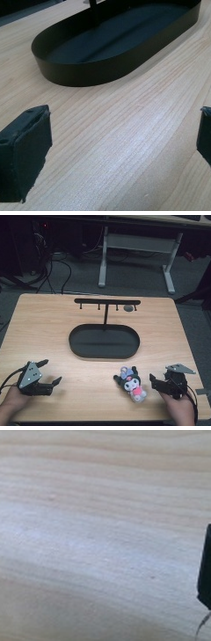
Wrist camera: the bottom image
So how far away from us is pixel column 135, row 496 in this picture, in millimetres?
157 mm, roughly.
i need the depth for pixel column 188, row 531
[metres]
Maybe 0.151 m.
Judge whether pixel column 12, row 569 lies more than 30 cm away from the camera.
no
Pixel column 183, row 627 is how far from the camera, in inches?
Its depth is about 5.2 in.
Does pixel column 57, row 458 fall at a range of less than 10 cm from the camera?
no
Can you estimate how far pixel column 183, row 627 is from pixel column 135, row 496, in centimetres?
It comes to 6.3 cm.
